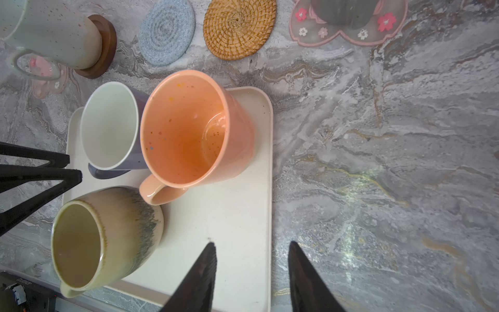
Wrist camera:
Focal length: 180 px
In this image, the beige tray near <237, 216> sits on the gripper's left.
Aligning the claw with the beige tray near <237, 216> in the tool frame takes 1 centimeter left and 8 centimeters down.
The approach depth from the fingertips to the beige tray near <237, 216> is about 10 centimeters.
